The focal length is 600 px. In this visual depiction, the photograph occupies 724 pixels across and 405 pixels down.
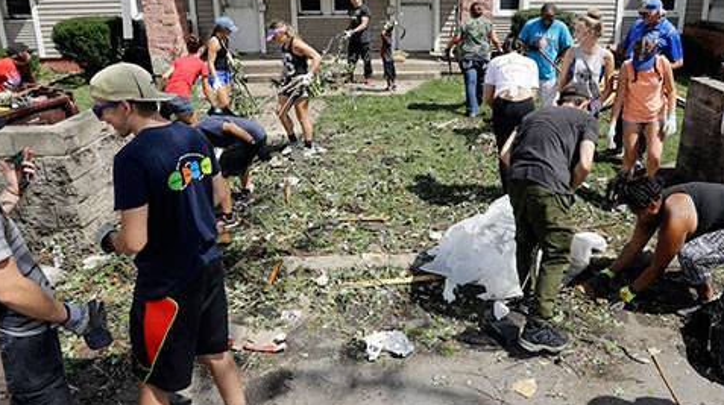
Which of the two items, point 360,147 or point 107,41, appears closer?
point 360,147

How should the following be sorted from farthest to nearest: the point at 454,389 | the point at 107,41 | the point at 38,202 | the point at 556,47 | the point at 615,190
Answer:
the point at 107,41, the point at 556,47, the point at 38,202, the point at 615,190, the point at 454,389

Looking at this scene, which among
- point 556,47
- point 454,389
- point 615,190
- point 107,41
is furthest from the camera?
point 107,41

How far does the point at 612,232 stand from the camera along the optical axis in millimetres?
5211

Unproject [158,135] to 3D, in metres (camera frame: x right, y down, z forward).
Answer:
(-0.78, -0.26, 2.43)

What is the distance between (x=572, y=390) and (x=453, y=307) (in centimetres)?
110

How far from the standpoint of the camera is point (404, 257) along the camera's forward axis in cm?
488

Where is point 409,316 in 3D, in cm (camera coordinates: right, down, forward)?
(34, 79, 420)

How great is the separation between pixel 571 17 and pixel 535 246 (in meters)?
11.8

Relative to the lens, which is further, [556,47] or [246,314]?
[556,47]

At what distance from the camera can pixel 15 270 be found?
2245 mm

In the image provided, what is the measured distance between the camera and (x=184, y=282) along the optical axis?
8.39ft

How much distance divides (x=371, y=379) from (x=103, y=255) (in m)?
2.75

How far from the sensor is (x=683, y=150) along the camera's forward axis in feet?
19.4

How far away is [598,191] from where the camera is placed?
20.0ft

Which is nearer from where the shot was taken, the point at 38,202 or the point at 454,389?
the point at 454,389

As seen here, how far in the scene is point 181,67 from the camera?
661 centimetres

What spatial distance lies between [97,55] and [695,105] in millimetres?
13377

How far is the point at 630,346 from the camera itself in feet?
12.2

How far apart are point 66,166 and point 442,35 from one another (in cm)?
1176

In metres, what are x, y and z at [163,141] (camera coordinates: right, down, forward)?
(-0.76, -0.24, 2.42)

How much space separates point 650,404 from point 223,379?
2.28 meters

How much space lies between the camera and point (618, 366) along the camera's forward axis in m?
3.56
